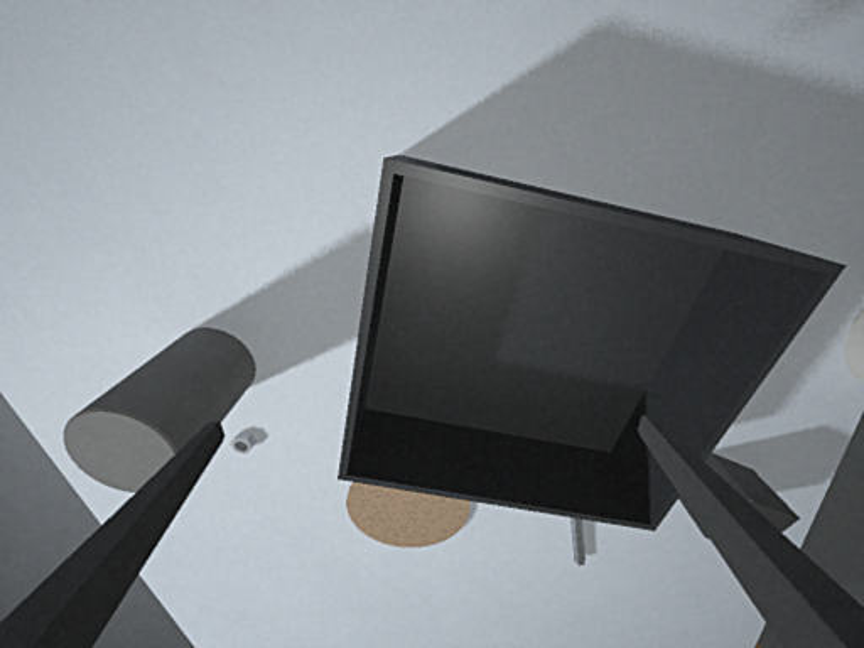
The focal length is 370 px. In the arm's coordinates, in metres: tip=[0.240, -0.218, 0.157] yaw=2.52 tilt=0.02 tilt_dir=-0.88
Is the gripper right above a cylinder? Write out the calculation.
Cylinder: at (159, 409)
Where the gripper would land: (435, 275)
Gap right in the picture: about -0.117 m
Gap up in the picture: about -0.037 m
Picture right, in the arm's axes = (cos(yaw), sin(yaw)) = (cos(2.52), sin(2.52)) = (-0.813, 0.582)
Picture up, in the arm's axes = (-sin(yaw), cos(yaw)) = (-0.582, -0.813)
Move = gap right * picture right + gap up * picture up = -0.117 * (-0.813, 0.582) + (-0.037) * (-0.582, -0.813) = (0.117, -0.038) m
New position = tip + move = (0.240, -0.218) + (0.117, -0.038) = (0.357, -0.256) m
Length of the move = sqrt(0.117^2 + (-0.038)^2) = 0.123 m
Lined up (within 0.02 m)? 0.123 >= 0.02, so no
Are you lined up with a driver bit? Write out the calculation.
Driver bit: at (577, 540)
Where the gripper would land: (435, 275)
Gap right in the picture: about 0.107 m
Gap up in the picture: about -0.208 m
Picture right, in the arm's axes = (cos(yaw), sin(yaw)) = (cos(2.52), sin(2.52)) = (-0.813, 0.582)
Picture up, in the arm's axes = (-sin(yaw), cos(yaw)) = (-0.582, -0.813)
Move = gap right * picture right + gap up * picture up = 0.107 * (-0.813, 0.582) + (-0.208) * (-0.582, -0.813) = (0.034, 0.231) m
New position = tip + move = (0.240, -0.218) + (0.034, 0.231) = (0.274, 0.013) m
Length of the move = sqrt(0.034^2 + 0.231^2) = 0.233 m
Lined up (within 0.02 m)? 0.233 >= 0.02, so no
